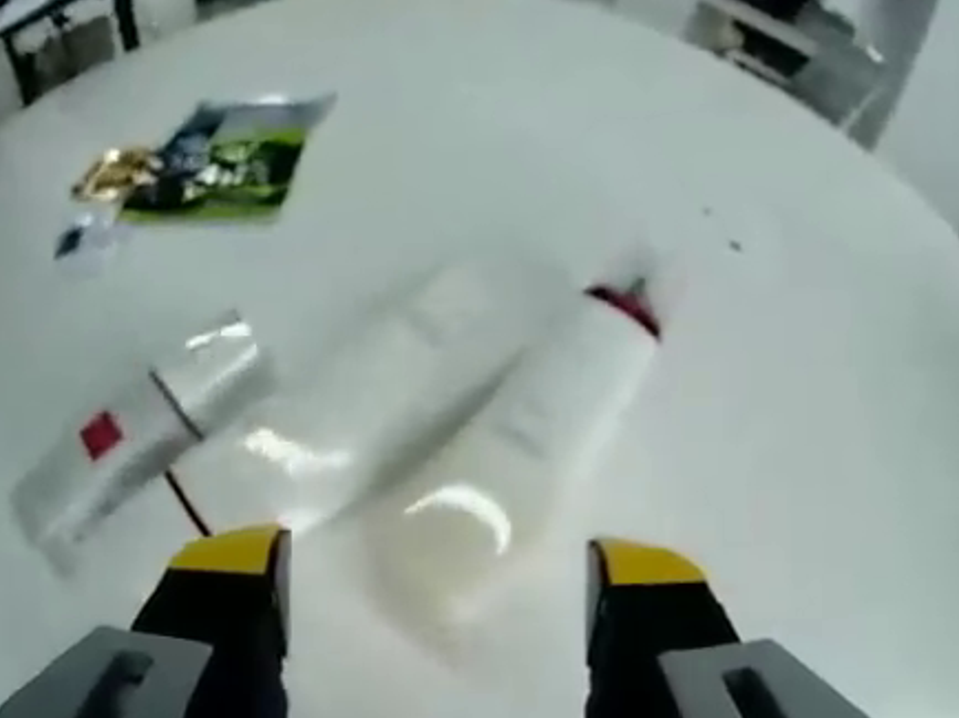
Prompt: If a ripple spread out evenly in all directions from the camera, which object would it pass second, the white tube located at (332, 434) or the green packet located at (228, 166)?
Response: The green packet.

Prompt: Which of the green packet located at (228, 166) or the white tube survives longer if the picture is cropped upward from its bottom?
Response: The green packet.

